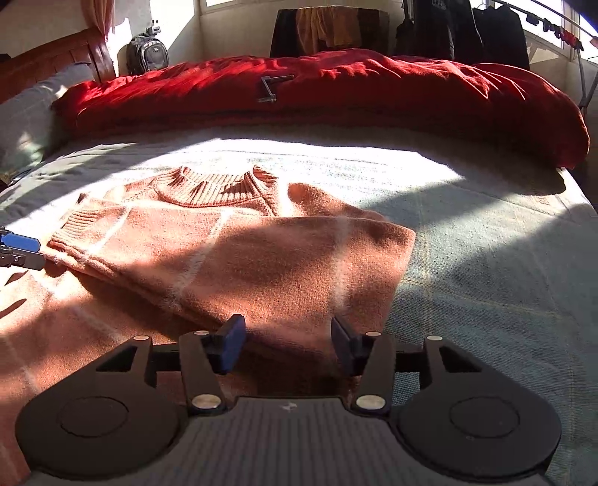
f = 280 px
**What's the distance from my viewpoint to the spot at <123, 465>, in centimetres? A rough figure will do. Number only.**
3

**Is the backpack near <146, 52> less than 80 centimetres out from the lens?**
no

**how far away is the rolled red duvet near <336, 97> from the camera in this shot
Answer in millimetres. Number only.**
484

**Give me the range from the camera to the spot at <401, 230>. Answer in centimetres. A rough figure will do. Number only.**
24

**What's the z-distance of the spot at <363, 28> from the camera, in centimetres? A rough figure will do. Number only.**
110

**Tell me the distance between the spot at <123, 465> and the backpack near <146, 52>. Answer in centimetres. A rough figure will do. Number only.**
198

